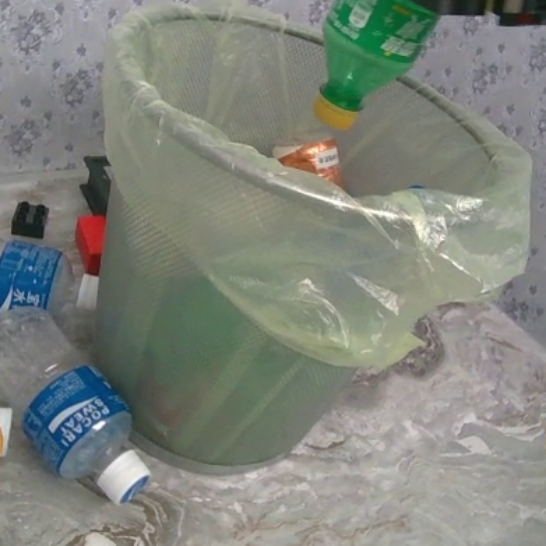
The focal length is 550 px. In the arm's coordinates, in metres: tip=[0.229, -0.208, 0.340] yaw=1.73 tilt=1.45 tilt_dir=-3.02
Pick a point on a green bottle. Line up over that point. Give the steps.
Green bottle: at (376, 35)
Going straight down, the gripper lands: below the image
Offset right in the image ≈ 0.055 m
Offset up in the image ≈ 0.255 m
Image right, in the arm's axes = (cos(yaw), sin(yaw)) = (cos(1.73), sin(1.73)) = (-0.159, 0.987)
Image up, in the arm's axes = (-sin(yaw), cos(yaw)) = (-0.987, -0.159)
Move = offset right × image right + offset up × image up = 0.055 × (-0.159, 0.987) + 0.255 × (-0.987, -0.159) = (-0.260, 0.014) m
Goal = tip + move = (0.229, -0.208) + (-0.260, 0.014) = (-0.031, -0.194) m
Distance to move = √((-0.260)² + 0.014²) = 0.260 m
Lined up to begin with (within 0.02 m)? 0.260 ≥ 0.02, so no
